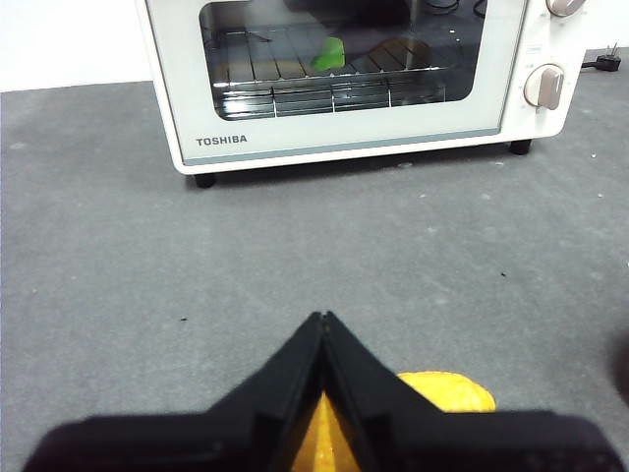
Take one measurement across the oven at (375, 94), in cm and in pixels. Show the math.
Physical size ≈ 36.0 cm
Opposite edges: (156, 94), (573, 94)
Size in the image = 573 − 156 = 417 px
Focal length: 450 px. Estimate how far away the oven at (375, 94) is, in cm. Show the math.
Distance = focal length × physical size / size in the image = 450 × 36.0 / 417 = 38.8 cm
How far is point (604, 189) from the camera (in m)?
0.41
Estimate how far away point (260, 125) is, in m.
0.38
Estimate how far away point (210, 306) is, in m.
0.30
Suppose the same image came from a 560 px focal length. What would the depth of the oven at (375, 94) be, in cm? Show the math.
Distance = focal length × physical size / size in the image = 560 × 36.0 / 417 = 48.3 cm
